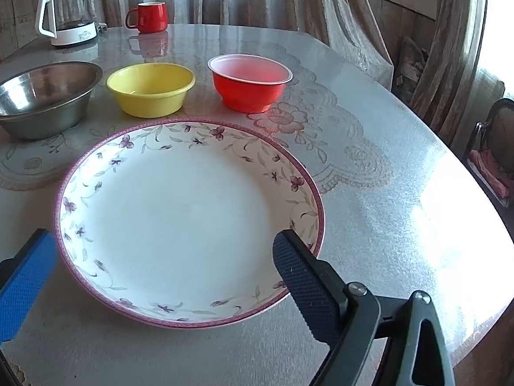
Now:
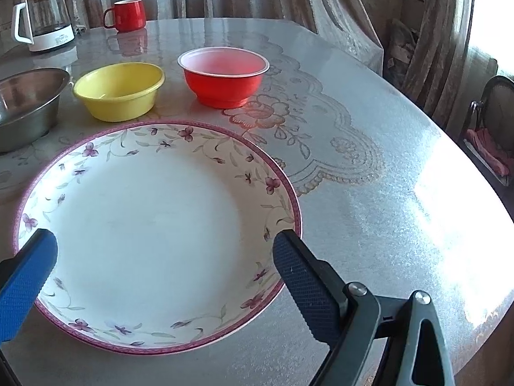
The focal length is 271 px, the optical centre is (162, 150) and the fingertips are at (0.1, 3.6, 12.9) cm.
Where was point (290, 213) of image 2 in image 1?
[314, 207]
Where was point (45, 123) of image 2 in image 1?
[75, 114]
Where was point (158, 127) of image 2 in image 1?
[191, 124]
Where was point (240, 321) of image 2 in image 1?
[270, 301]
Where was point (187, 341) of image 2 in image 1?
[226, 316]
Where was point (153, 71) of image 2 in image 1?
[184, 72]
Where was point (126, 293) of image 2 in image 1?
[166, 275]
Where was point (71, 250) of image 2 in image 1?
[110, 235]
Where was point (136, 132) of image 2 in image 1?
[170, 128]
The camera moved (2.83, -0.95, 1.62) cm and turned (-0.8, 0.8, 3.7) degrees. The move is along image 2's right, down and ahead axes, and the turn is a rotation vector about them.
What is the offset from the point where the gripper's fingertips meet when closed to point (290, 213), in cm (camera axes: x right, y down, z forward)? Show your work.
In image 1: (314, 207)
Lens distortion: too large to triangulate
Depth by eye ≈ 16.9 cm
Right of the camera ≈ 8.8 cm
Down from the camera ≈ 4.3 cm
From the fingertips = (right, down, depth) - fingertips = (8.8, 4.3, 16.9) - (0.1, 3.6, 12.9) = (8.7, 0.7, 4.0) cm
Between the fingers? no
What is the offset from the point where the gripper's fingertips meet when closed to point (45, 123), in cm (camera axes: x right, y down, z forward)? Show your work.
In image 1: (75, 114)
Lens distortion: too large to triangulate
Depth by eye ≈ 29.5 cm
Right of the camera ≈ -13.8 cm
Down from the camera ≈ -3.2 cm
From the fingertips = (right, down, depth) - fingertips = (-13.8, -3.2, 29.5) - (0.1, 3.6, 12.9) = (-13.9, -6.8, 16.6) cm
Between the fingers? no
